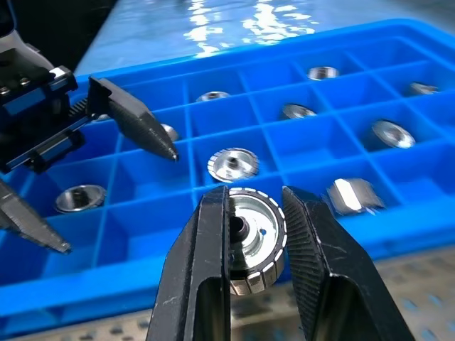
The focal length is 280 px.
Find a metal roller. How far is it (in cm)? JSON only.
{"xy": [252, 240], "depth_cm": 9.3}
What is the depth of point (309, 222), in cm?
7.3
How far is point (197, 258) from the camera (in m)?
0.064
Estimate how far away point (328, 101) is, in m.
0.239
